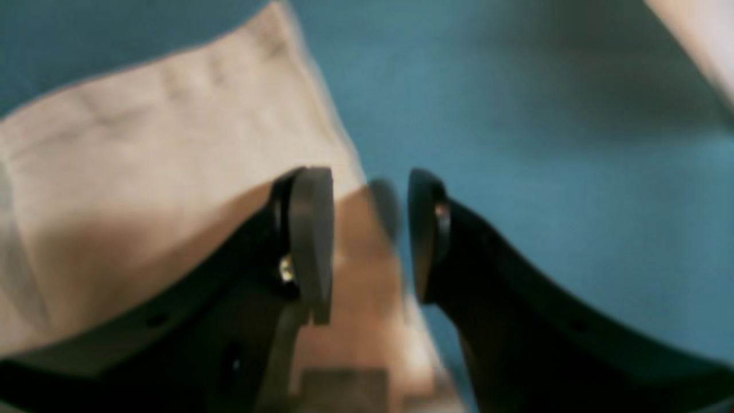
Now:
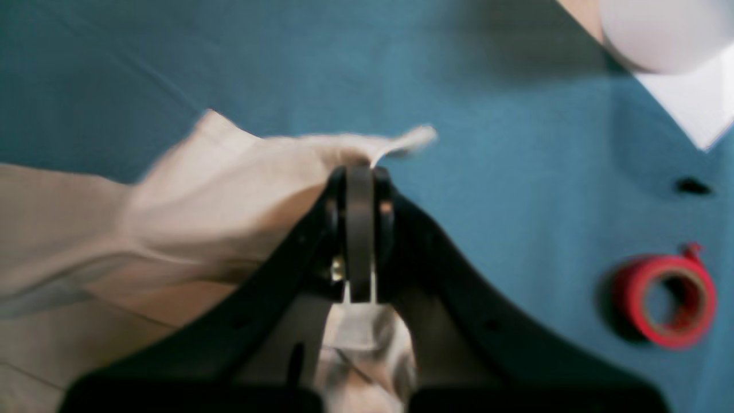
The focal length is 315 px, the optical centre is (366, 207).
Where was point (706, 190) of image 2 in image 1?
out of view
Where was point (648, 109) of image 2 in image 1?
out of view
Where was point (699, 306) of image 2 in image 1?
out of view
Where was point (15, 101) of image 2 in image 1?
out of view
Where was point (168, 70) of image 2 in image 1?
[25, 92]
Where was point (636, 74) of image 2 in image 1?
out of view
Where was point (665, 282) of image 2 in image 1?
out of view
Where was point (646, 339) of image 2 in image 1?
out of view
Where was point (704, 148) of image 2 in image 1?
out of view
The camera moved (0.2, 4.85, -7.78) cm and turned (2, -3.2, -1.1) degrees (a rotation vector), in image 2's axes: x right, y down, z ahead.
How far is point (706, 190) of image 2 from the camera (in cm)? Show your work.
Same point in image 1: out of view, so can't triangulate
Estimated depth ≈ 18.2 cm
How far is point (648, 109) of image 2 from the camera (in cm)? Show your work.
Same point in image 1: out of view, so can't triangulate
Estimated depth ≈ 18.5 cm
